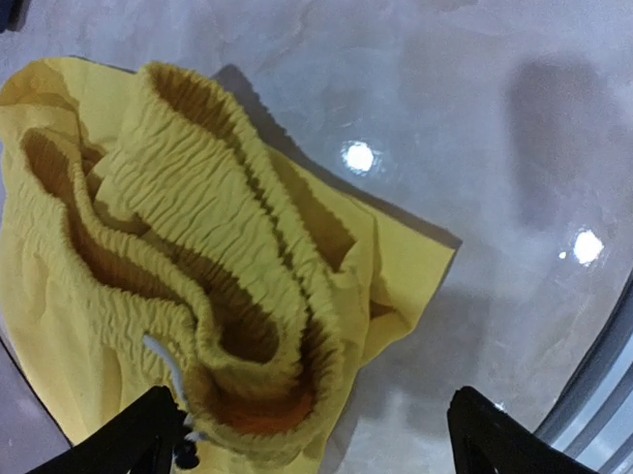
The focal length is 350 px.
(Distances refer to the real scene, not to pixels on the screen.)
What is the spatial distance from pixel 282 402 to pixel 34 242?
5.85 inches

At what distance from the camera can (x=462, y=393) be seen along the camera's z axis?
0.089 m

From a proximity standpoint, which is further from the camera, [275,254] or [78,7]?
[78,7]

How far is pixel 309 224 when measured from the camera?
0.384ft

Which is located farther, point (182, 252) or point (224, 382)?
point (182, 252)

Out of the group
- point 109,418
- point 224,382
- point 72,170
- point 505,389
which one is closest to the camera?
point 224,382

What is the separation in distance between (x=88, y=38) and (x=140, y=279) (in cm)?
15.3

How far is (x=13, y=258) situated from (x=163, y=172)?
130mm

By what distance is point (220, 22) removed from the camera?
0.123 meters

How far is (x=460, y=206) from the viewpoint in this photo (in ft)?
0.360

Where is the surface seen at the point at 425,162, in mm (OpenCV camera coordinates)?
(36, -24, 111)

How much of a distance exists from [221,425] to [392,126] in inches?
4.18

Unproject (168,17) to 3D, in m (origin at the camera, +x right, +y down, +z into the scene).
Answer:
(-0.069, -0.102, 0.132)

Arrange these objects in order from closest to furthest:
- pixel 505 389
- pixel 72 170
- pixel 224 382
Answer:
pixel 224 382, pixel 505 389, pixel 72 170

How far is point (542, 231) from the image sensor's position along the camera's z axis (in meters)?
0.101

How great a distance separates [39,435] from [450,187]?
542mm

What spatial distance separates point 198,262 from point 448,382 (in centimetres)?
10.7

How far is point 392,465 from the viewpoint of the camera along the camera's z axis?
0.148 meters

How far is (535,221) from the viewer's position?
0.332 feet

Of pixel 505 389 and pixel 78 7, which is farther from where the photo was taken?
pixel 78 7

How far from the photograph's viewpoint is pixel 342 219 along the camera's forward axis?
113 millimetres

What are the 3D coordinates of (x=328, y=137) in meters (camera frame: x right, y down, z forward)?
(0.004, -0.035, 0.121)

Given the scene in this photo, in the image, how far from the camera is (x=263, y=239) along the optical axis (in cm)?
10.6
